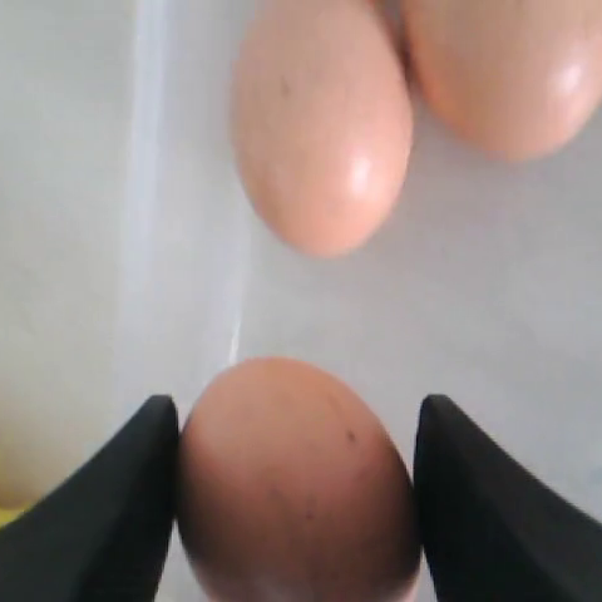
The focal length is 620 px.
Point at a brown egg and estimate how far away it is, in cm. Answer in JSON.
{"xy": [295, 511], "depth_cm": 9.5}
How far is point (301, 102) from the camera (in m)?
0.12
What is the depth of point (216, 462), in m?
0.10
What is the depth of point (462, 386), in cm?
16.8
